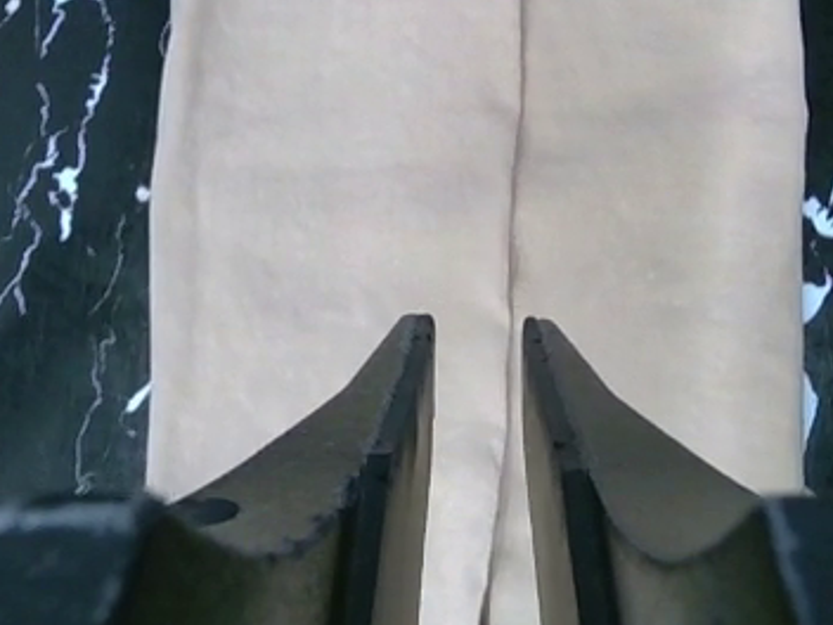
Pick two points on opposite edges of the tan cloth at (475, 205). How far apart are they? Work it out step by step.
Actual size ≈ 22.2 cm
Endpoints: (154, 203), (795, 208)
Size in the image = √((795 - 154)² + (208 - 203)²) = 641 px
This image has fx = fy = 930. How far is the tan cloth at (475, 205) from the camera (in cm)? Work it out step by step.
Distance = focal length × actual size / size in the image = 930 × 22.2 / 641 = 32.2 cm
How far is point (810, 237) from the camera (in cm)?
30.3
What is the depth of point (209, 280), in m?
0.328
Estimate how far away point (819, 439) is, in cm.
30.0
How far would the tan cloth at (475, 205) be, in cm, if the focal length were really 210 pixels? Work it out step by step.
Distance = focal length × actual size / size in the image = 210 × 22.2 / 641 = 7.3 cm
